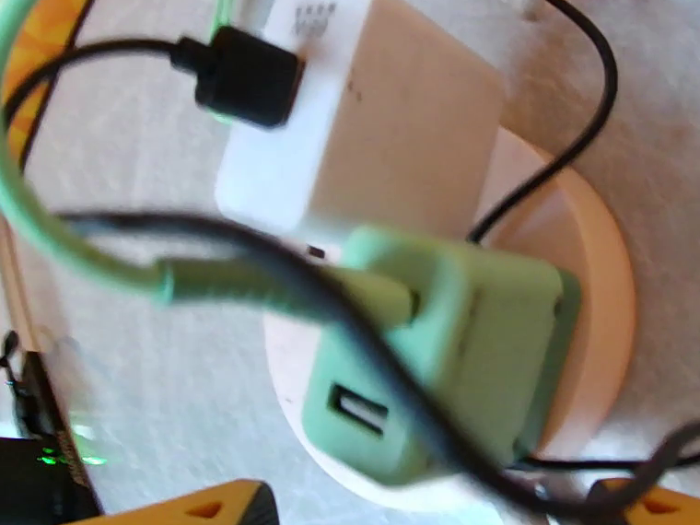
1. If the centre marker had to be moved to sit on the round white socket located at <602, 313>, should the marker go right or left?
right
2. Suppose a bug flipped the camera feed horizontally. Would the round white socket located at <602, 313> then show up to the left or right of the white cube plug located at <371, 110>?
left
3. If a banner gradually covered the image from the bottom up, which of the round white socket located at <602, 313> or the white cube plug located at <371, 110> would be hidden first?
the round white socket
